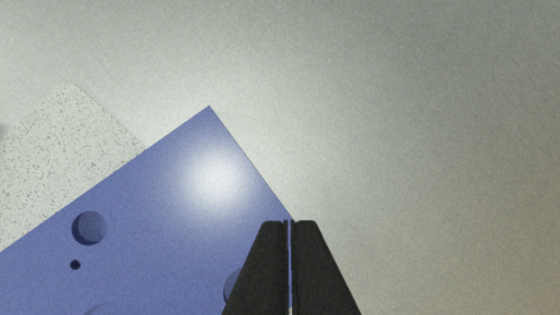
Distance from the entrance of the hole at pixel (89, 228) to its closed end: 0.012 meters
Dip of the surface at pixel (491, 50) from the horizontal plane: 0°
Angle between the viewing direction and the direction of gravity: 6°
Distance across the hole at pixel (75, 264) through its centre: 0.007 meters
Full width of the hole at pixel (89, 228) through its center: 0.024 meters
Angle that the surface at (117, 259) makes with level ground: 0°
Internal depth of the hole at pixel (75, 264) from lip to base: 0.013 meters
